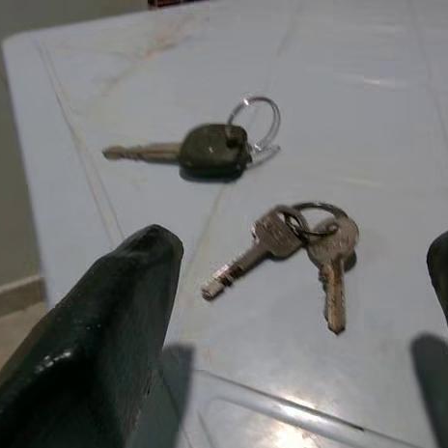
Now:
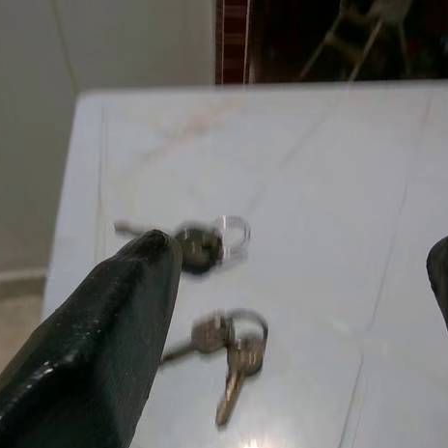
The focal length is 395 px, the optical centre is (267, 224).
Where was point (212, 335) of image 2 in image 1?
[283, 235]
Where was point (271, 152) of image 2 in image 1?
[258, 50]
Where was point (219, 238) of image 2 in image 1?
[244, 131]
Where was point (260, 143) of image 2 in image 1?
[241, 45]
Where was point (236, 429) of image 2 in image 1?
[360, 331]
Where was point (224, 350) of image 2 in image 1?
[302, 251]
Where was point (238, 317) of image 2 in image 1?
[303, 208]
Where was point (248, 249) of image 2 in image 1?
[279, 142]
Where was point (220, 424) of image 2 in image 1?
[338, 330]
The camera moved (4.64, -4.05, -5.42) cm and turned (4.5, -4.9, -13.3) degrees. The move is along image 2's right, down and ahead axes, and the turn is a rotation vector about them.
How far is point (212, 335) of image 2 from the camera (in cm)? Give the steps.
Same point in image 1: (283, 235)
Lens distortion: small
Without the rotation = (283, 235) rotated by (-4.5, 4.9, 13.3) degrees = (310, 273)
Parallax in x = 310 - 212 = 98 px
Pixels from centre = 310 - 267 = 43 px
Depth = (focal length * move right - pixels from centre * move ahead) / parallax = (395 * 4.64 - 43 * (-5.42)) / 98 = (1832.8 - (-233.06)) / 98 = 2065.86 / 98 = 21.1 cm
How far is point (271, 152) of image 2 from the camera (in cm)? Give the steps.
Same point in image 1: (258, 50)
Lens distortion: small
Without the rotation = (258, 50) rotated by (-4.5, 4.9, 13.3) degrees = (327, 91)
Parallax in y = 91 - 152 = -61 px
Pixels from centre = 91 - 224 = -133 px
Depth = (focal length * move down - pixels from centre * move ahead) / parallax = (395 * (-4.05) - (-133) * (-5.42)) / (-61) = (-1599.75 - 720.86) / (-61) = -2320.61 / (-61) = 38.0 cm
